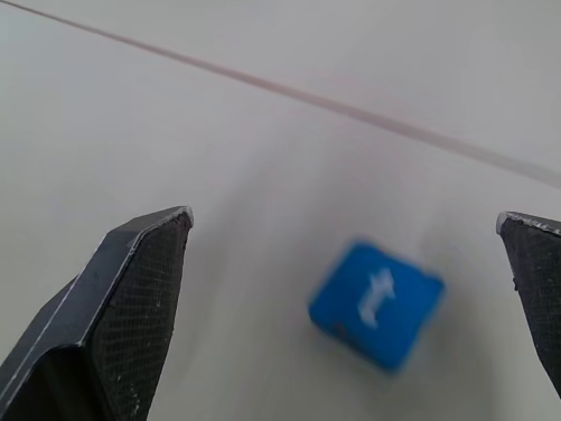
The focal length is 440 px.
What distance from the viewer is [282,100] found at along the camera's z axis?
185 mm

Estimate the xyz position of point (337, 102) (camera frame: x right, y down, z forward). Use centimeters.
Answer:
(2.4, -4.5, 18.2)

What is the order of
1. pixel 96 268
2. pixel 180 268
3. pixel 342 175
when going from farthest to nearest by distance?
pixel 342 175 > pixel 180 268 > pixel 96 268

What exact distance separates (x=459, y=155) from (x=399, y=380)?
87mm

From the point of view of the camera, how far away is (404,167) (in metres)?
0.159

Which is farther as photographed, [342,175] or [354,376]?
[342,175]

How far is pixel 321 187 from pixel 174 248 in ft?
0.248

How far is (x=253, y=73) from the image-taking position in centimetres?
19.6

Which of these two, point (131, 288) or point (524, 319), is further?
point (524, 319)

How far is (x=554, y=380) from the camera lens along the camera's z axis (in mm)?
81

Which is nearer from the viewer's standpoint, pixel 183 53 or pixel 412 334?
pixel 412 334

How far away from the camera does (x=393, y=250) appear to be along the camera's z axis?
5.32 inches

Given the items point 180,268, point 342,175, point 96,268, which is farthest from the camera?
point 342,175

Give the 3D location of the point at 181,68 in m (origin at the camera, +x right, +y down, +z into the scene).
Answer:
(-0.045, -0.065, 0.200)

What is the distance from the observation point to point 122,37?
0.217 m

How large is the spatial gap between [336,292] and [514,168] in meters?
0.088

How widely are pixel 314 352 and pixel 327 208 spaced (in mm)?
49

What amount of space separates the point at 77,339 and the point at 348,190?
111mm

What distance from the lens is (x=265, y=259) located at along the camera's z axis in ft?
0.440

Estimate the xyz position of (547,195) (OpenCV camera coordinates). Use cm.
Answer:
(8.9, -0.5, 14.9)

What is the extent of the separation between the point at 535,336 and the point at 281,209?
8.2 centimetres

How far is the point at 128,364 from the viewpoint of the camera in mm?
66

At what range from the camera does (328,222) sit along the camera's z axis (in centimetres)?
14.5
